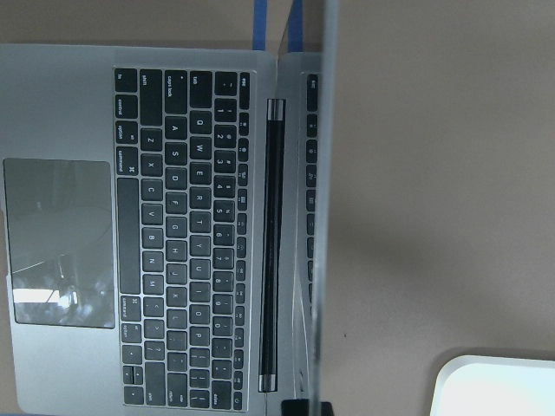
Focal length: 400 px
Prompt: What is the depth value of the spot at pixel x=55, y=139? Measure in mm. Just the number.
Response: 307

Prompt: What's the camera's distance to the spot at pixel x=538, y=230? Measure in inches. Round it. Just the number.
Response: 13

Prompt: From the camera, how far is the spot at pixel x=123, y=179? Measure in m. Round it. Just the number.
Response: 0.31

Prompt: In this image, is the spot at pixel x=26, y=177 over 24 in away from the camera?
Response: no

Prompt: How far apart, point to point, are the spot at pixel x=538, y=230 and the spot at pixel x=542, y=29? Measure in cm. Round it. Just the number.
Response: 16

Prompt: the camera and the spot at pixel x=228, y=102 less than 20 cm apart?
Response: no

